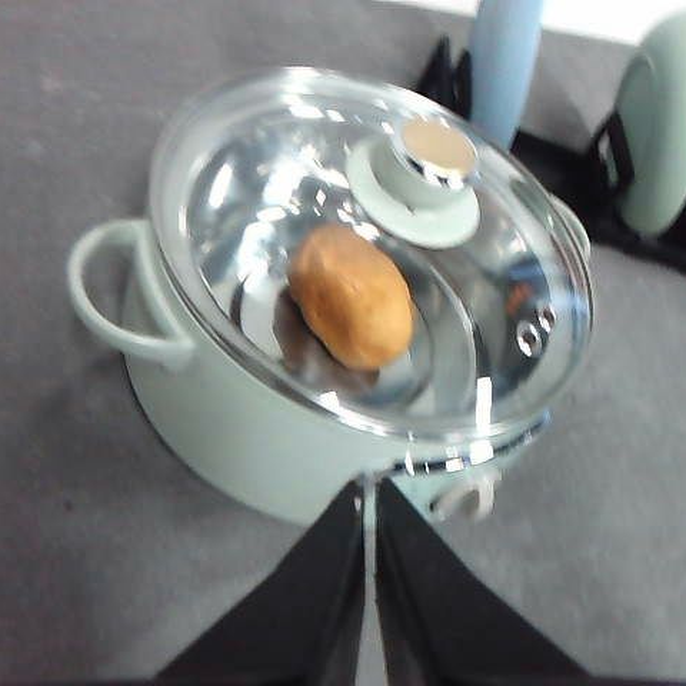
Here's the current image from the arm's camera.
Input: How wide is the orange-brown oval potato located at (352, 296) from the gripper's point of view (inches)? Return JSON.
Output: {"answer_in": 2.4}
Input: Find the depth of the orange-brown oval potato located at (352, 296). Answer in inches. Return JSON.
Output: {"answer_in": 14.2}
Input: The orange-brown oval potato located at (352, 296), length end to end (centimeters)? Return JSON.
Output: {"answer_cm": 8.6}
